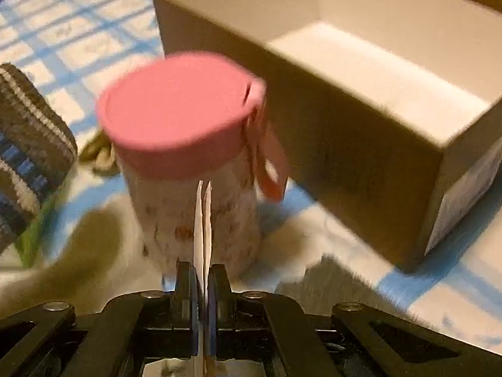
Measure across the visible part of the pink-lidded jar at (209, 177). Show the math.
Actual size ≈ 15.6 cm
Edge pixels: (165, 58), (243, 270)
Size in the image = √((243 − 165)² + (270 − 58)²) = 226 px
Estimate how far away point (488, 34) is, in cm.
36.6
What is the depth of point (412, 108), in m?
0.419
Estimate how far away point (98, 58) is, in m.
0.605
